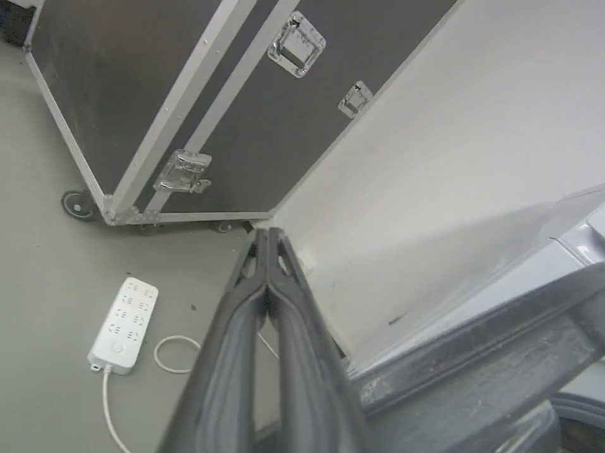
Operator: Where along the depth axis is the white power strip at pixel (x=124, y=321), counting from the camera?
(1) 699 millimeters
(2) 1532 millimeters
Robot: 1
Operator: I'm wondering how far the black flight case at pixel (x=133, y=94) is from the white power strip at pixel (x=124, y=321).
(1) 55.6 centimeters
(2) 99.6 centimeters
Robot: 1
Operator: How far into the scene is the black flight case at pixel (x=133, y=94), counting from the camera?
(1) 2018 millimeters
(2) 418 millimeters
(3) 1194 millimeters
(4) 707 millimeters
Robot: 4
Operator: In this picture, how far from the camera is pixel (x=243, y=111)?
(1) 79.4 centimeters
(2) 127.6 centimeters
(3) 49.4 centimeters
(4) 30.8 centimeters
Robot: 1
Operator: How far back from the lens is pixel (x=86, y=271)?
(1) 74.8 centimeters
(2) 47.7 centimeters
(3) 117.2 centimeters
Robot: 1
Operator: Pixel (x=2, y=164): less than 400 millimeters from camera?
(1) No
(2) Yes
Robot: 1
